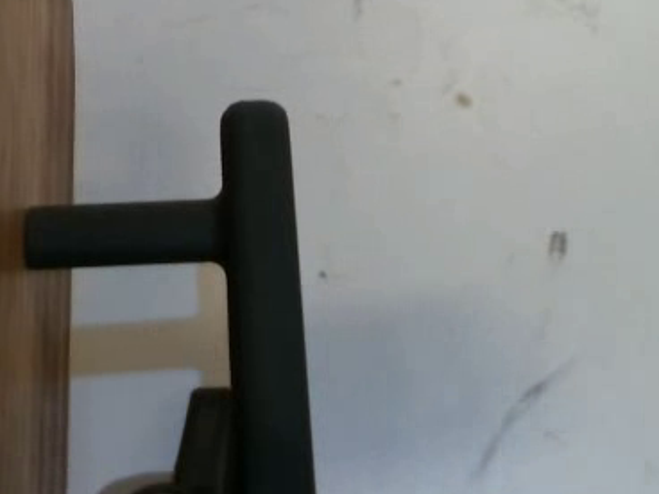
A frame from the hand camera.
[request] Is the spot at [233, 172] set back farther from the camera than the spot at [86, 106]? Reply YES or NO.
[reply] NO
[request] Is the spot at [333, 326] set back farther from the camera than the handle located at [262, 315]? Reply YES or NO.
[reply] YES
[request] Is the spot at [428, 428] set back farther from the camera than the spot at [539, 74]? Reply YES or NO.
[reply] NO
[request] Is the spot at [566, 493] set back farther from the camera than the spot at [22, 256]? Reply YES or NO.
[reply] YES
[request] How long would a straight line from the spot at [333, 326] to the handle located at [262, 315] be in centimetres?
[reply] 9.1 centimetres
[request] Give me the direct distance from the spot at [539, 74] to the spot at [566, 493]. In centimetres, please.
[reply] 11.7 centimetres
